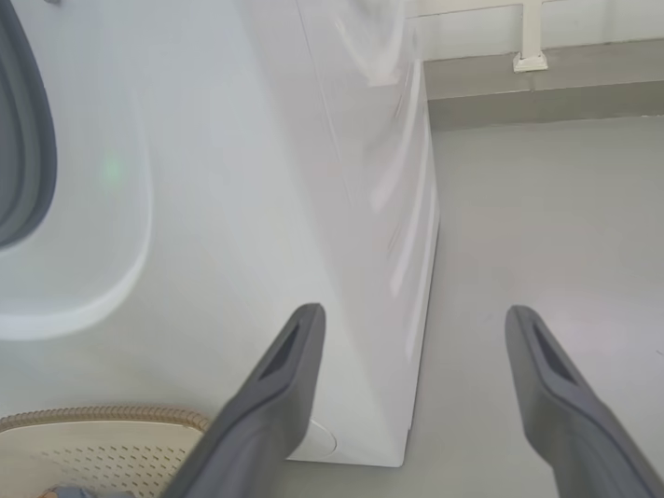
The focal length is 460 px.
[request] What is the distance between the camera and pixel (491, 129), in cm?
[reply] Roughly 96.7 cm
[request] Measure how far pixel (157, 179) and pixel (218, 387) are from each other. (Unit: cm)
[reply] Roughly 20.0 cm
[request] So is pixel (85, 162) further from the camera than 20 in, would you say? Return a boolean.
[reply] False
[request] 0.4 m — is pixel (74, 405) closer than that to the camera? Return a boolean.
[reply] False
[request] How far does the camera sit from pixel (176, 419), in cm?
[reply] Roughly 40.6 cm
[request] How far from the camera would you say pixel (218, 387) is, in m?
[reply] Roughly 0.390 m
